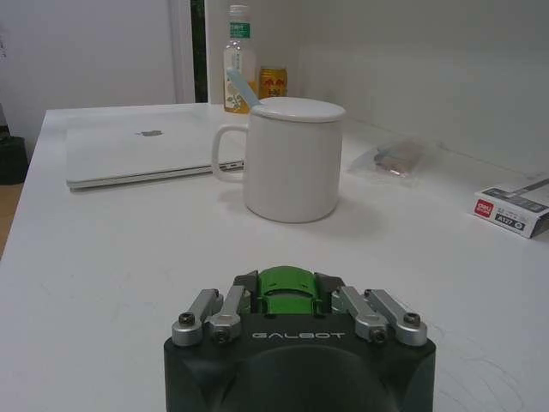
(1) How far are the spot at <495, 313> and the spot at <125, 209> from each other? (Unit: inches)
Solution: ~11.9 in
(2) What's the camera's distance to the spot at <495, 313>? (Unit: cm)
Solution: ~21.1 cm
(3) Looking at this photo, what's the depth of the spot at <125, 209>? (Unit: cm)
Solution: ~31.2 cm
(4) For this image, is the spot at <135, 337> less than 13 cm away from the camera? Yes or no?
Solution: No
